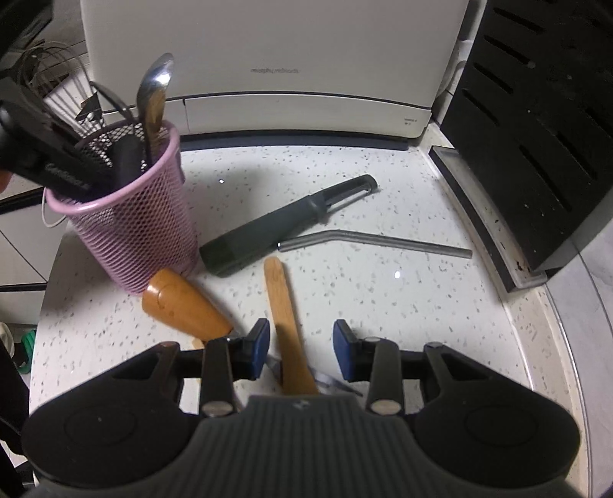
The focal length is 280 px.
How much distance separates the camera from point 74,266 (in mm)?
192

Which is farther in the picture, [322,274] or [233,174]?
[233,174]

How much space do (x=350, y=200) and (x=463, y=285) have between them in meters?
0.13

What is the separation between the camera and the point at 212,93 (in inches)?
9.46

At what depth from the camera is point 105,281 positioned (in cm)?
18.9

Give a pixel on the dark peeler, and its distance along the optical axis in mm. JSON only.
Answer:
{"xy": [284, 226], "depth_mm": 218}

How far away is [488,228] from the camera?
18.8cm

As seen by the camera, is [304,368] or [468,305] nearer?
[304,368]

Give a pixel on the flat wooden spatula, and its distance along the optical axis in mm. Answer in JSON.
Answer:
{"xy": [286, 314], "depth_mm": 186}

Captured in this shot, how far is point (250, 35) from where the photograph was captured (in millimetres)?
195

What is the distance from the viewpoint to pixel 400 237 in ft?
0.80

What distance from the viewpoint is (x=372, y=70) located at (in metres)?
0.24

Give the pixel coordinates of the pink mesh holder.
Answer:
[130,214]

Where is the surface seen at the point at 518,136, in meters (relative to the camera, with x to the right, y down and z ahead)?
(0.149, -0.083, 0.141)

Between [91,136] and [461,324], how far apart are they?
305 mm

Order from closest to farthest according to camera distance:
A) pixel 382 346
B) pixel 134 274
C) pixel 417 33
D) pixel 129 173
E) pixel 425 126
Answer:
pixel 382 346 < pixel 129 173 < pixel 134 274 < pixel 417 33 < pixel 425 126

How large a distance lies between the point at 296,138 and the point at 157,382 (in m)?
0.30

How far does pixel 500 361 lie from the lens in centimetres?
18.1

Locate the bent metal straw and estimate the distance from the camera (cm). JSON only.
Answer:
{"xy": [376, 241], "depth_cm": 23.3}

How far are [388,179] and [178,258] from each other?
0.730ft

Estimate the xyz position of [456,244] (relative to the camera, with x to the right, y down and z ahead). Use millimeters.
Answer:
(150, -12, 247)
